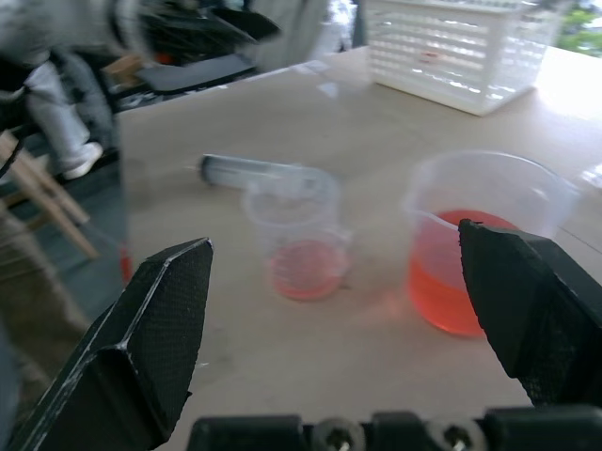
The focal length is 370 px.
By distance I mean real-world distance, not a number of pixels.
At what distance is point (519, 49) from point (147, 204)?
1.622ft

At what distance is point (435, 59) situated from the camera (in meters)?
0.500

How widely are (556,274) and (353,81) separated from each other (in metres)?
0.625

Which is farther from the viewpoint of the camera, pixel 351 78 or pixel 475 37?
pixel 351 78

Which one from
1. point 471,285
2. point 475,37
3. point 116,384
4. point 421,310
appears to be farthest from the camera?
point 475,37

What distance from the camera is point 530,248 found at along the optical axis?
0.072 m

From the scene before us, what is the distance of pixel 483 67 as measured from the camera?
448mm

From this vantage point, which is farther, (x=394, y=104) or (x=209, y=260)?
(x=394, y=104)

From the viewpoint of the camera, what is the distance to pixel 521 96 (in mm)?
514

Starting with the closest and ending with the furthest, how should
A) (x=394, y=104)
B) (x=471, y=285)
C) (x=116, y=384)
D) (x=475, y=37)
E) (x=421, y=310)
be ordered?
(x=116, y=384) → (x=471, y=285) → (x=421, y=310) → (x=475, y=37) → (x=394, y=104)

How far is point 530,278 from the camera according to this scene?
69mm

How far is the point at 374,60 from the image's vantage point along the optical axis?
597 millimetres

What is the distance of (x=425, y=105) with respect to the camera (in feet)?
1.745

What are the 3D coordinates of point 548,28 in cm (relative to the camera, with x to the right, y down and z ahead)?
(32.6, -25.2, 47.0)

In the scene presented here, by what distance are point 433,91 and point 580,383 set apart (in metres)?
0.540

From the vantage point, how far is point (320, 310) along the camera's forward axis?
29.4 cm

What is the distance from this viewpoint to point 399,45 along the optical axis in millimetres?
541

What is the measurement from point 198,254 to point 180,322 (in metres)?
0.018

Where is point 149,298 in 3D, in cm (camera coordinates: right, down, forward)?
(-2.6, 1.3, 6.7)

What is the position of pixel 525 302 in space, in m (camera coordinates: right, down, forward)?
(0.045, 0.015, 0.071)

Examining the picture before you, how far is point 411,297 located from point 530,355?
0.701ft

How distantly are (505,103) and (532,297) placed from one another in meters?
0.531
